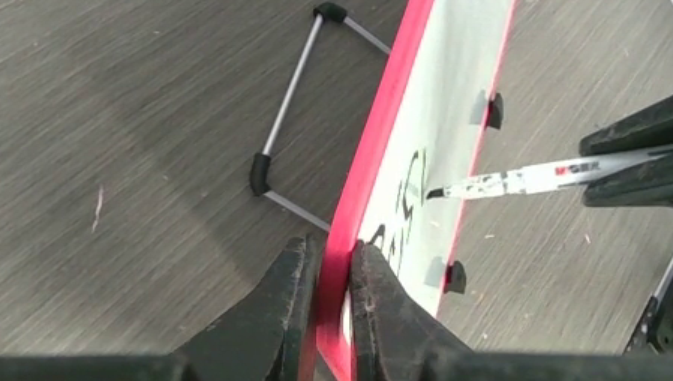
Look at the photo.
point column 66, row 324 range from camera - 329 mm
farther from lens, point column 122, row 366 or point column 120, row 134 - Point column 120, row 134
point column 203, row 306 distance from viewpoint - 371 mm
